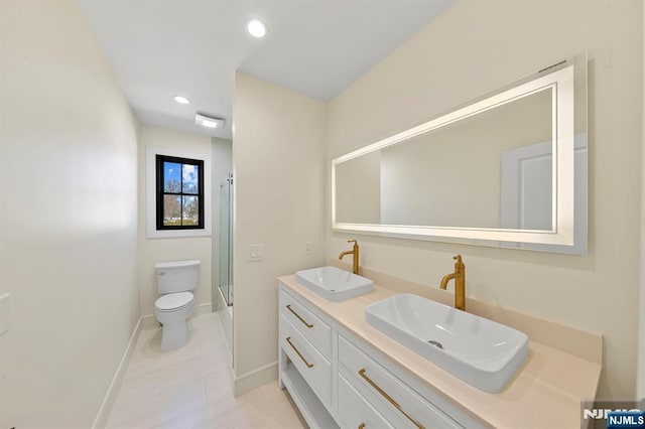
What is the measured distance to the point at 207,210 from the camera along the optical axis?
2916 mm

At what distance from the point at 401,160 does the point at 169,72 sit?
72.1 inches

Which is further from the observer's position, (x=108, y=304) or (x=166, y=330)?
(x=166, y=330)

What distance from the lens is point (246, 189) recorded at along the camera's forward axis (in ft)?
5.52

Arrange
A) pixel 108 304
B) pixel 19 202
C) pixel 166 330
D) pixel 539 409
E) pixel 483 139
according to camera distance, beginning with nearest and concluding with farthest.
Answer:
1. pixel 539 409
2. pixel 19 202
3. pixel 483 139
4. pixel 108 304
5. pixel 166 330

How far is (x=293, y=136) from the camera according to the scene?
6.23 feet

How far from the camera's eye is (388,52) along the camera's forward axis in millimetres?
1456

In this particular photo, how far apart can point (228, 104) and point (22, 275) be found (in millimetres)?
1869

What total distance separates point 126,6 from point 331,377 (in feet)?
7.17

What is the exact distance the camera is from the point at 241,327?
1.68 meters

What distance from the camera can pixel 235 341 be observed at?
167 cm

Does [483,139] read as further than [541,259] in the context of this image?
Yes

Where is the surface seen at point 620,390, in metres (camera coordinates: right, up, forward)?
(0.96, -0.56, 0.70)

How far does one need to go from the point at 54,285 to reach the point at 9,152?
0.57m

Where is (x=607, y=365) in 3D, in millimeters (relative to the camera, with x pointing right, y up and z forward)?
(943, -499, 721)

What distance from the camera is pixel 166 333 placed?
2.18 m

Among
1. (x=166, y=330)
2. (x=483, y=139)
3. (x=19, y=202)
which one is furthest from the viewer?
(x=166, y=330)

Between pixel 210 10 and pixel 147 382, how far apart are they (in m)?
2.64

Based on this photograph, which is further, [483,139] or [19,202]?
[483,139]

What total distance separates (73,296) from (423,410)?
5.31 feet

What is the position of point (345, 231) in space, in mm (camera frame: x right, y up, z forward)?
(193, -141, 1853)

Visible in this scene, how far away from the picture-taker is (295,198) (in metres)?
1.91

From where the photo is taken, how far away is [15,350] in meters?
0.72
